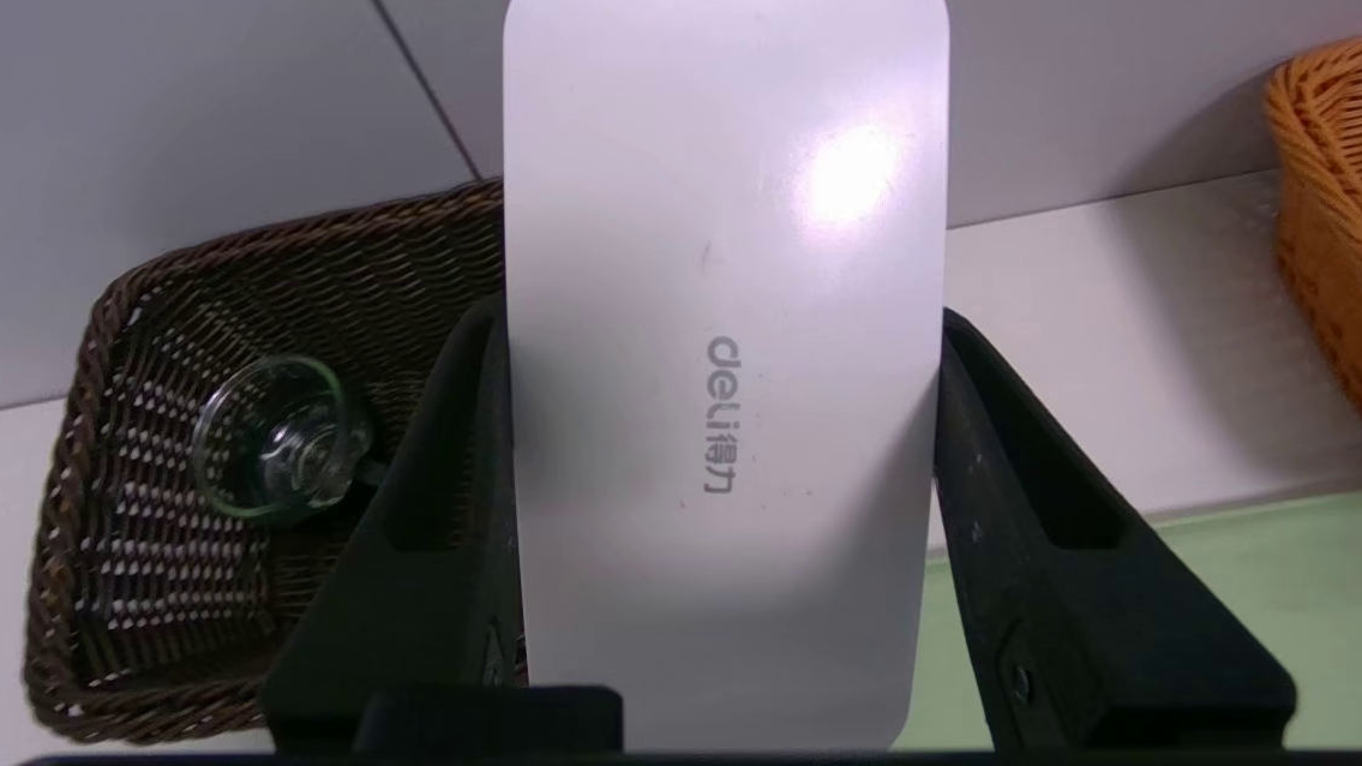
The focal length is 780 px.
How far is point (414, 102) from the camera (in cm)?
29.9
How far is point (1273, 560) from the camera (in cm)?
31.1
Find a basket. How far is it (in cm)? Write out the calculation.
Location: (1345, 91)
Edge pixels: (1344, 42), (1344, 390)
Span in pixels = 390 - 42 = 348 px
Real span ≈ 14.7 cm
Distance from the camera = focal length · real span / span in pixels = 780 · 14.7 / 348 = 32.9 cm
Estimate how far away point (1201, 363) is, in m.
0.356
